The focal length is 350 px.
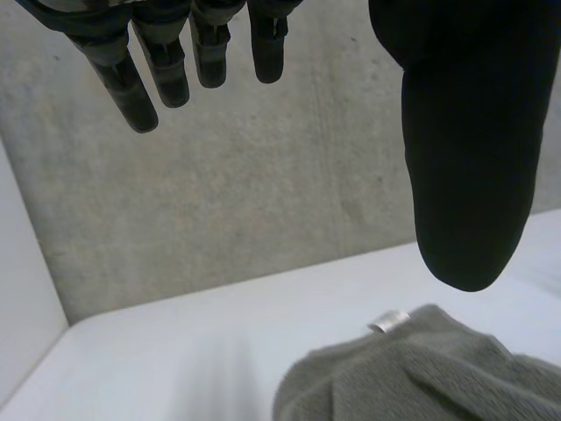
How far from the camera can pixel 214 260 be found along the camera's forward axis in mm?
691

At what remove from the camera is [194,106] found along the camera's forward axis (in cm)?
62.3

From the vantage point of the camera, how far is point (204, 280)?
69.7cm

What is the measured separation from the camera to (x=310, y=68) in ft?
2.10

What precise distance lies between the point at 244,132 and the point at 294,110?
0.10 metres

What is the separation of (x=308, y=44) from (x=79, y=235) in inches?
21.91

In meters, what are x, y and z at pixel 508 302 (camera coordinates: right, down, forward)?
(0.313, 0.122, 0.470)

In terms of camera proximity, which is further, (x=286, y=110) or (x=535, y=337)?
(x=286, y=110)

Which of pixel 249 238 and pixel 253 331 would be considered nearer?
pixel 253 331

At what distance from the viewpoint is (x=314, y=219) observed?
0.71 m

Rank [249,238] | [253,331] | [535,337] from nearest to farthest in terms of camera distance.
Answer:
1. [535,337]
2. [253,331]
3. [249,238]

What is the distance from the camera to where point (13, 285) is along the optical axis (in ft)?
1.76

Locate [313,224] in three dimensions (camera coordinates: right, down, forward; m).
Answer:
(0.066, 0.024, 0.708)

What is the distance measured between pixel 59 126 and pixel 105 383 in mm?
432

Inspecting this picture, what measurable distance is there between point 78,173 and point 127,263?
190 millimetres

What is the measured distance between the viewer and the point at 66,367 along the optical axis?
51.6 cm

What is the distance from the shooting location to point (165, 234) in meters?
0.67

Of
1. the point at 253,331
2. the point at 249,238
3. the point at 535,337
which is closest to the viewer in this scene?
the point at 535,337

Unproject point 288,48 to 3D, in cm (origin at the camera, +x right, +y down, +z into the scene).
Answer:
(1.4, -30.1, 62.7)

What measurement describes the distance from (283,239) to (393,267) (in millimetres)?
219

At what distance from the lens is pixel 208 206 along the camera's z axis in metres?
0.67

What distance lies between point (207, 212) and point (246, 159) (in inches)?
5.07
